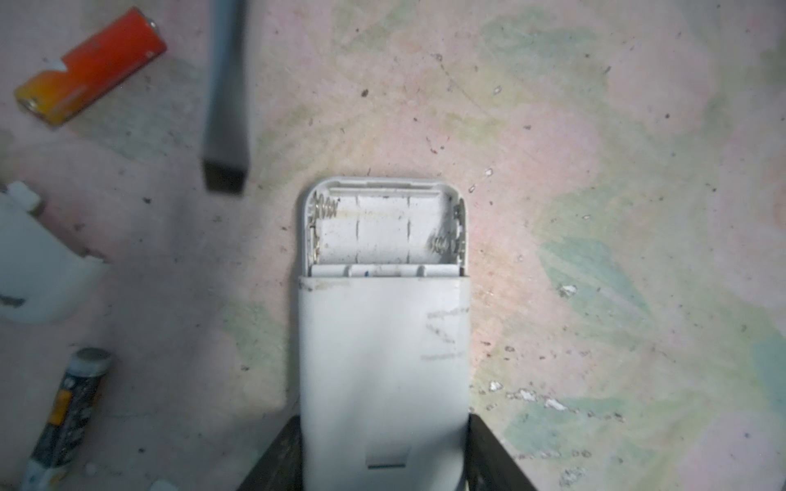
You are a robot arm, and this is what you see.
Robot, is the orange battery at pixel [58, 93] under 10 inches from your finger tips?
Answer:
Yes.
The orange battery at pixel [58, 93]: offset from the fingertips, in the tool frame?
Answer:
Left 3.8 inches / up 3.7 inches / forward 1.5 inches.
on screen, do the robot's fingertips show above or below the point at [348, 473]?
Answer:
Above.
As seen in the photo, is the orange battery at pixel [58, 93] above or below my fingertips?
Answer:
Above.
